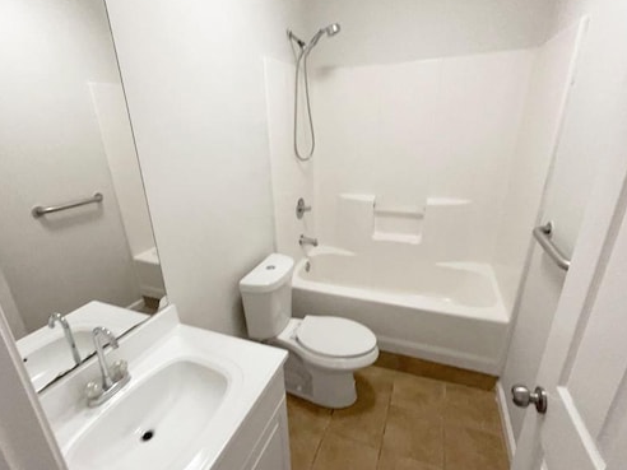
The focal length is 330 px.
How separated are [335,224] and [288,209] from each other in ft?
2.22

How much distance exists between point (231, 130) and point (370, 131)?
127 centimetres

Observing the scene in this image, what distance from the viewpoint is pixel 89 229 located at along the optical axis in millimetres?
900

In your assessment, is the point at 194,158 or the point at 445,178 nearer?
the point at 194,158

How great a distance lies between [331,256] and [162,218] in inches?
66.9

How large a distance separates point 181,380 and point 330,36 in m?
2.12

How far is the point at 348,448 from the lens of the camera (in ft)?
5.06

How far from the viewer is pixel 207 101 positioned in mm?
1276

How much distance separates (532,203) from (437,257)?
861mm

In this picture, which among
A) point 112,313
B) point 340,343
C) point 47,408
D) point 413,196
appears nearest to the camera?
point 47,408

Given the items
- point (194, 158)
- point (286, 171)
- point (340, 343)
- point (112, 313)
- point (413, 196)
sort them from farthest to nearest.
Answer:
point (413, 196), point (286, 171), point (340, 343), point (194, 158), point (112, 313)

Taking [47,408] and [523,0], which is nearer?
[47,408]

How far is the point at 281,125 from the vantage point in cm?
193

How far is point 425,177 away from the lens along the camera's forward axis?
7.88ft

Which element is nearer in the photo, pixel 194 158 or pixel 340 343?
pixel 194 158

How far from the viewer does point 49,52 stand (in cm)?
77

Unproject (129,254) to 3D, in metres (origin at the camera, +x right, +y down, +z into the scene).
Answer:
(-0.59, 0.06, 1.00)

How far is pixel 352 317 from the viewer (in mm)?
2083

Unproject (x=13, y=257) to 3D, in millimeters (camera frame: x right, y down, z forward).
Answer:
(-707, 55, 723)

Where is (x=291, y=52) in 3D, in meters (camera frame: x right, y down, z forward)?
(-0.14, -1.09, 2.01)

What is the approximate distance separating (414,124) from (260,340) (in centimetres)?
175

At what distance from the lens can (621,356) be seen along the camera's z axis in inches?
20.0

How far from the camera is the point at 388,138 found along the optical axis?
2401mm
